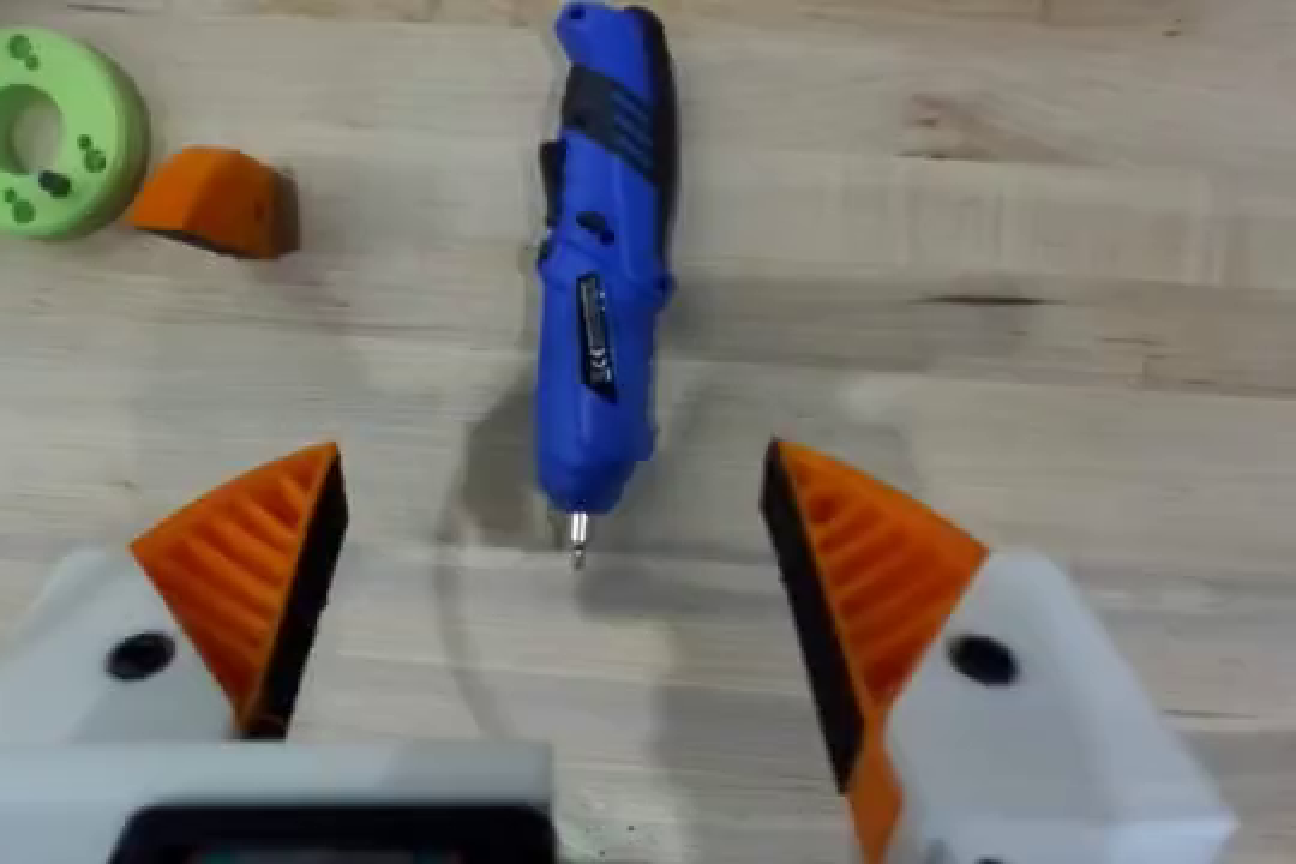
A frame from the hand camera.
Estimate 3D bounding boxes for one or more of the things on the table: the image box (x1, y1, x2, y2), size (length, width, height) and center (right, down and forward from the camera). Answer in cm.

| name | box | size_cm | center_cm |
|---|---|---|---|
| orange plastic part | [127, 146, 298, 259] | [3.8, 2.8, 8.7] | [-16.4, -9.0, 32.7] |

